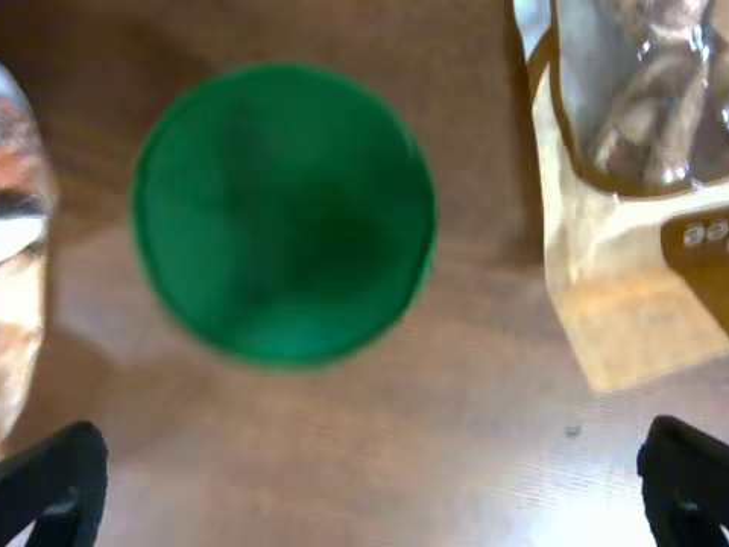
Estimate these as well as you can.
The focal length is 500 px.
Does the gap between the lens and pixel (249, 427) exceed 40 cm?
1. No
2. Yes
1. No
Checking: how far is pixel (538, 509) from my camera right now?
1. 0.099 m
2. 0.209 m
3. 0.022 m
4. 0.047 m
2. 0.209 m
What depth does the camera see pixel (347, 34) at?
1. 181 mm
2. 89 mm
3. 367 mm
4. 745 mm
1. 181 mm
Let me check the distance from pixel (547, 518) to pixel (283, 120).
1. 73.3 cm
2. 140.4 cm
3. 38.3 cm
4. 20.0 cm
4. 20.0 cm
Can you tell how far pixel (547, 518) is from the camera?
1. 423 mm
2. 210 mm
2. 210 mm
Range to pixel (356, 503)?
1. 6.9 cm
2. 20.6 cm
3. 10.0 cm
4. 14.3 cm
2. 20.6 cm
